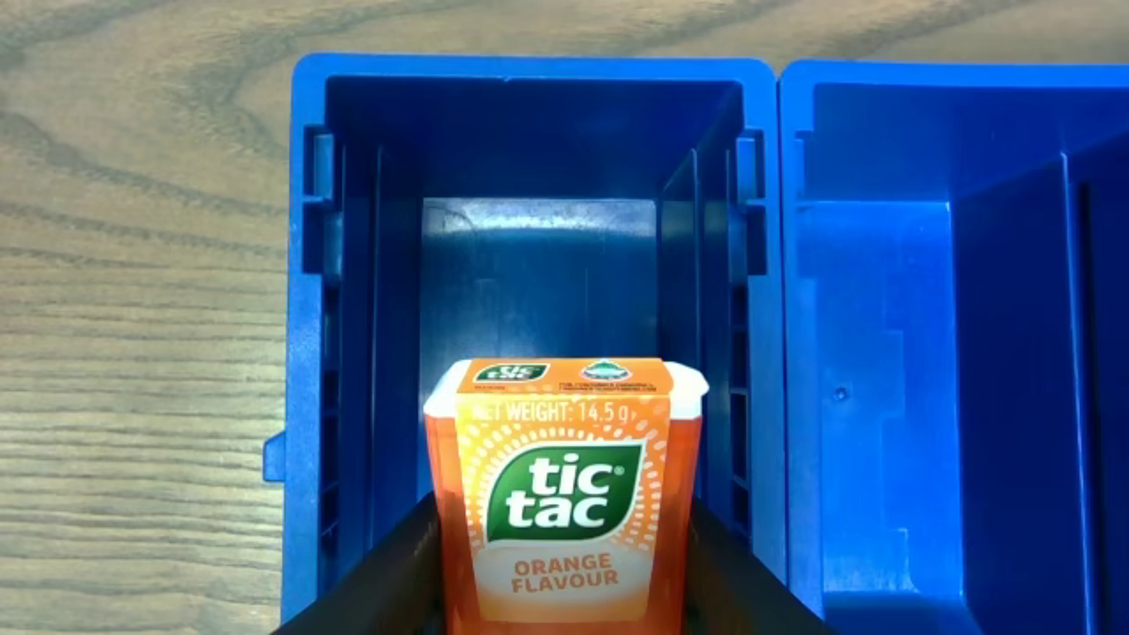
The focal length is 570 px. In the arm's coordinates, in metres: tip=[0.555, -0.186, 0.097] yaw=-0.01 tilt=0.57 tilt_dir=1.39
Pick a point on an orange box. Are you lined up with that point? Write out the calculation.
Orange box: pixel (561, 434)
Going straight down, the gripper lands at: (554, 530)
Gap right in the image ≈ -0.001 m
Gap up in the image ≈ 0.019 m
Image right, in the arm's axes = (cos(yaw), sin(yaw)) = (cos(-0.01), sin(-0.01)) = (1.000, -0.010)
Image up, in the arm's axes = (-sin(yaw), cos(yaw)) = (0.010, 1.000)
Move = gap right * image right + gap up * image up = -0.001 * (1.000, -0.010) + 0.019 * (0.010, 1.000) = (-0.001, 0.019) m
Goal = tip + move = (0.555, -0.186) + (-0.001, 0.019) = (0.554, -0.167) m
Length of the move = sqrt((-0.001)^2 + 0.019^2) = 0.019 m
Lined up (within 0.02 m)? 0.019 < 0.02, so yes
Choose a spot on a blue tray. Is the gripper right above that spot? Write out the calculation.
Blue tray: pixel (547, 212)
Going straight down, the gripper lands at: (554, 530)
Gap right in the image ≈ 0.000 m
Gap up in the image ≈ 0.080 m
Image right, in the arm's axes = (cos(yaw), sin(yaw)) = (cos(-0.01), sin(-0.01)) = (1.000, -0.010)
Image up, in the arm's axes = (-sin(yaw), cos(yaw)) = (0.010, 1.000)
Move = gap right * image right + gap up * image up = 0.000 * (1.000, -0.010) + 0.080 * (0.010, 1.000) = (0.001, 0.080) m
Goal = tip + move = (0.555, -0.186) + (0.001, 0.080) = (0.556, -0.106) m
Length of the move = sqrt(0.001^2 + 0.080^2) = 0.080 m
Lined up (within 0.02 m)? 0.080 >= 0.02, so no
